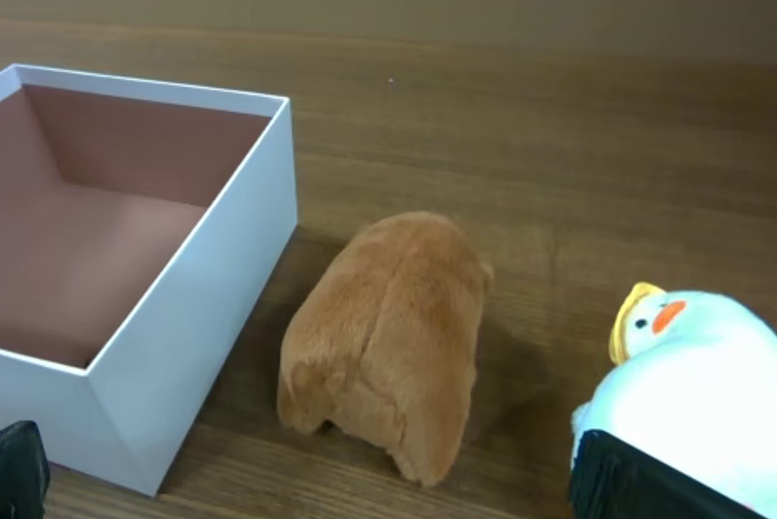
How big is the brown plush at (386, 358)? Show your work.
True span ~ 9.6 cm
Edge pixels: (353, 434), (447, 220)
Span in pixels = sqrt((447 - 353)**2 + (434 - 220)**2) = 234 px
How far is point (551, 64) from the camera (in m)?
0.530
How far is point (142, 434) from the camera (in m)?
0.208
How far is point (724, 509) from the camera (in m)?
0.065
